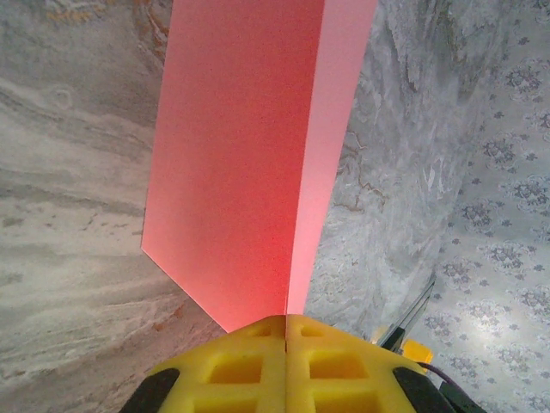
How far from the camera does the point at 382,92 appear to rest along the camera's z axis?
18.6 centimetres

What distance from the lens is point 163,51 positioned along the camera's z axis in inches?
3.10

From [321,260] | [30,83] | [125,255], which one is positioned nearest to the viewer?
[30,83]

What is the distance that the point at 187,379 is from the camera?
0.060 m

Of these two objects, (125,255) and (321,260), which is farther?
(321,260)

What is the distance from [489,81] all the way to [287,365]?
518 mm

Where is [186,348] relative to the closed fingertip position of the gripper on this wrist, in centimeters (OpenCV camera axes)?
(-3.4, 1.5, 2.6)

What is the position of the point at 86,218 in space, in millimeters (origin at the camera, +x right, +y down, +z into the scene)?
(-44, 3, 76)

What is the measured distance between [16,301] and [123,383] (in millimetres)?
46

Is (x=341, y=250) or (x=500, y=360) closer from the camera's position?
(x=341, y=250)

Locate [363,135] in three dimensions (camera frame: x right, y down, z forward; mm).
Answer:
(45, -39, 183)

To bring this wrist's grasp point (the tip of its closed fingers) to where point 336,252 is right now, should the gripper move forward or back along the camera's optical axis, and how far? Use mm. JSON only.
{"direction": "forward", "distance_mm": 110}

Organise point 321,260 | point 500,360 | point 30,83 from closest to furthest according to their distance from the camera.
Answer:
point 30,83, point 321,260, point 500,360

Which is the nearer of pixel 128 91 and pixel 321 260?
pixel 128 91

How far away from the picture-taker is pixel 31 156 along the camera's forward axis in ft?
0.211

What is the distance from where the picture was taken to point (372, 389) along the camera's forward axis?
2.26 inches

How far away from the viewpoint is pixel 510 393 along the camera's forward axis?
580 millimetres

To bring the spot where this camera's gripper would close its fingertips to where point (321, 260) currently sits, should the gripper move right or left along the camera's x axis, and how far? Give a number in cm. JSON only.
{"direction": "right", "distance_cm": 2.3}

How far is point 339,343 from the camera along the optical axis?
0.238ft

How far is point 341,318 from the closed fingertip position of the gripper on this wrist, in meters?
0.171

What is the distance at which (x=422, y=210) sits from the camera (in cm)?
36.1

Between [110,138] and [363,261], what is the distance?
0.209 meters

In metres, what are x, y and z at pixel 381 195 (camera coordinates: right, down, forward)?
(0.072, -0.008, 0.237)

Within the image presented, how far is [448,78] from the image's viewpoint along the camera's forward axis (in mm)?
285

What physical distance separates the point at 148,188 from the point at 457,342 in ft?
2.310

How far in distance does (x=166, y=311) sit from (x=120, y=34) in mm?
77
